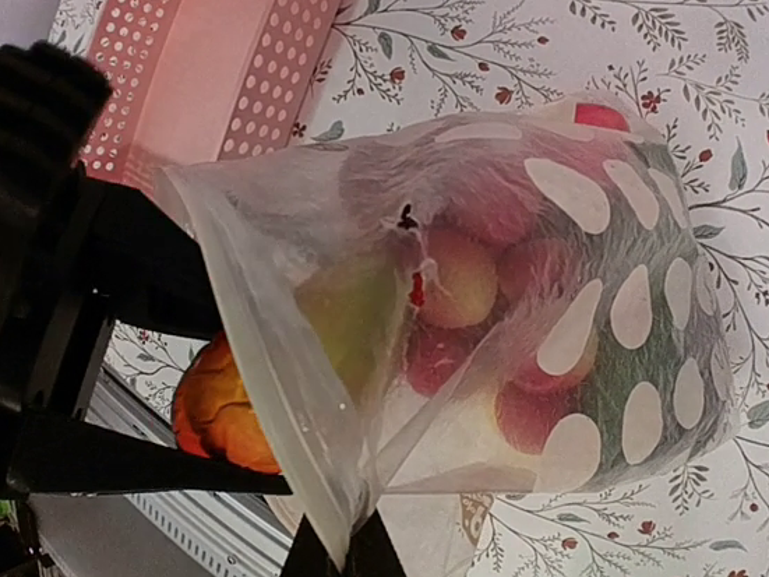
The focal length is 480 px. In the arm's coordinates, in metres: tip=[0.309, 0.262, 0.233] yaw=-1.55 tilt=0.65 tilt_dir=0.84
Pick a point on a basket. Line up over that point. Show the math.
Basket: pixel (218, 11)
Spot straight below the gripper: (509, 327)
Gap right in the picture ≈ -0.239 m
Gap up in the picture ≈ 0.276 m
Picture right, in the arm's axes = (cos(yaw), sin(yaw)) = (cos(-1.55), sin(-1.55)) = (0.021, -1.000)
Picture up, in the arm's axes = (-sin(yaw), cos(yaw)) = (1.000, 0.021)
Move = gap right × picture right + gap up × picture up = -0.239 × (0.021, -1.000) + 0.276 × (1.000, 0.021) = (0.271, 0.245) m
Goal = tip + move = (0.309, 0.262) + (0.271, 0.245) = (0.580, 0.507) m
Distance to move = √(0.271² + 0.245²) = 0.365 m
Lined up before the move (within 0.02 m)? 0.365 ≥ 0.02, so no
